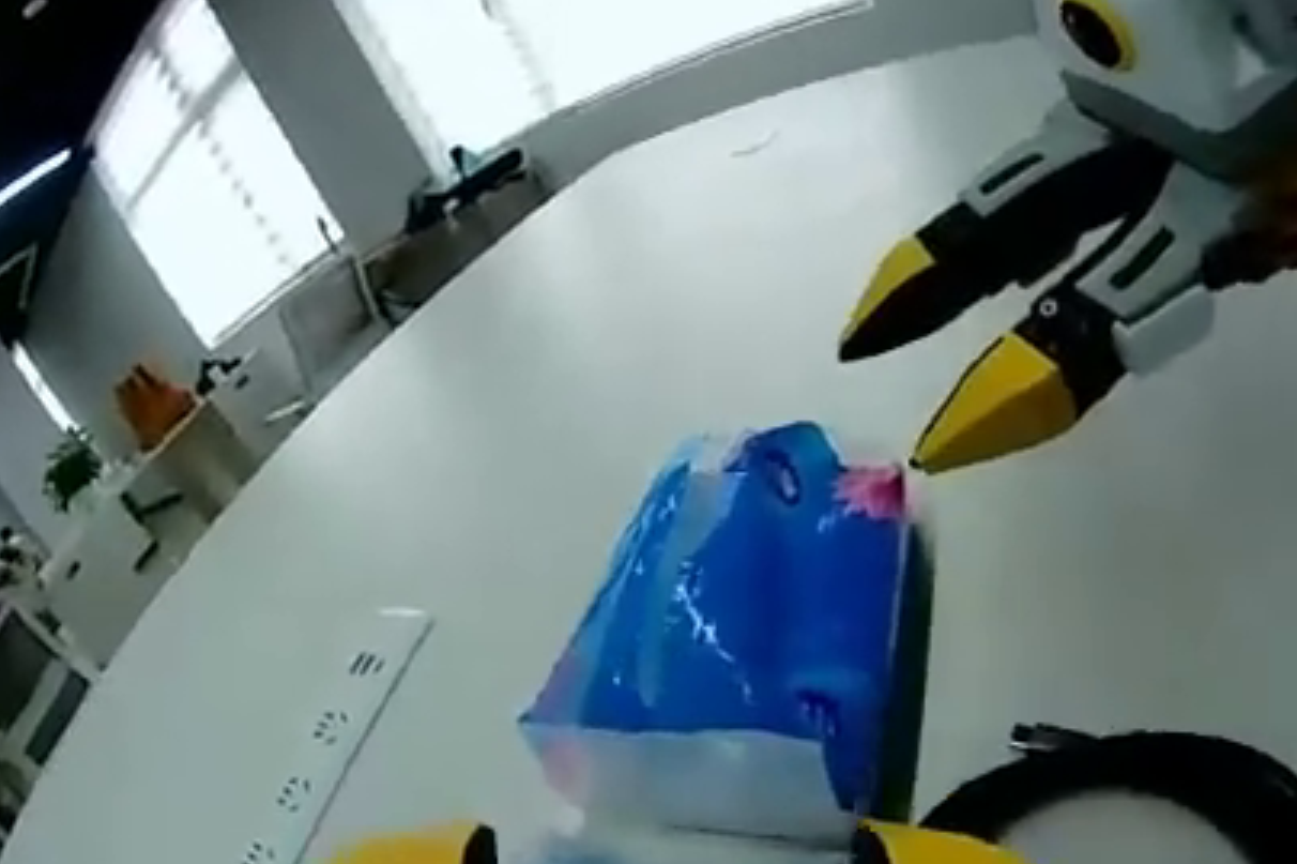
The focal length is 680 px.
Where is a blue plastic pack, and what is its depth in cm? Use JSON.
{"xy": [714, 698], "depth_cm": 16.4}
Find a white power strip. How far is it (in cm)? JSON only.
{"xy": [329, 730], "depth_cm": 31.3}
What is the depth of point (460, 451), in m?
0.498
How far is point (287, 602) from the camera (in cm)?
45.3
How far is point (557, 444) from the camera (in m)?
0.434
